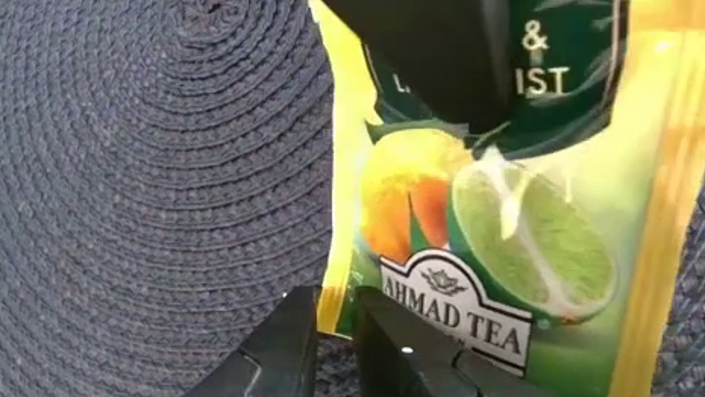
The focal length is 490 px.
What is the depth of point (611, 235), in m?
0.071
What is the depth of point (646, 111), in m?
0.067
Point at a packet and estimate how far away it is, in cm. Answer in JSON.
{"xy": [513, 226], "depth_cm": 7.8}
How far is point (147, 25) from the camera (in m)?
0.141
